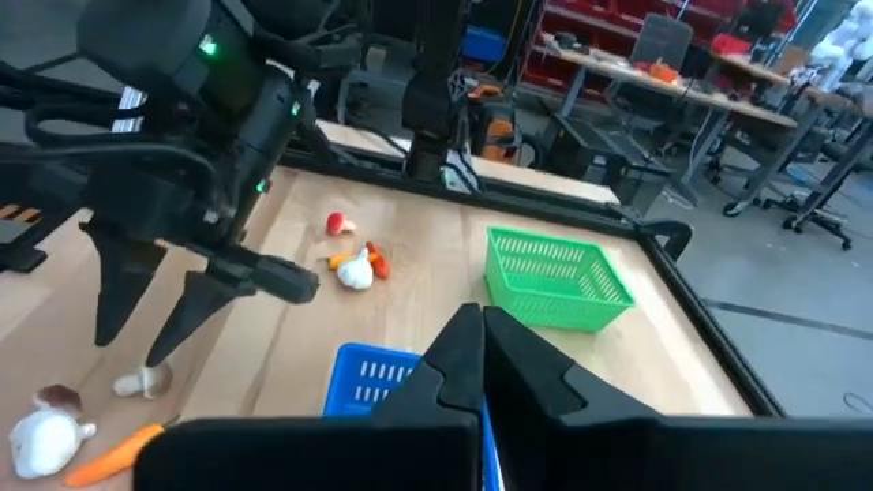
Dragging a cursor across the photo from the left edge to the right edge, which would it pass first, the garlic bulb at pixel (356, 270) or the orange carrot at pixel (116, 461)?
the orange carrot

From the camera's view, is the claim 'the orange carrot is not right of the garlic bulb' mistaken?
no

If pixel size alone were used to judge real size, would that method overestimate or underestimate the orange carrot relative to the garlic bulb?
overestimate

